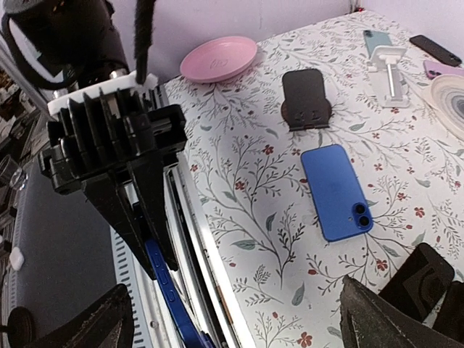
Measured along the approach axis, the fingertips are short of the black phone at (415, 290) by 7 cm.
The gripper's remaining advance to be level with the blue phone at (342, 208) is 19 cm.
To center on the blue phone at (342, 208), the arm must translate right.
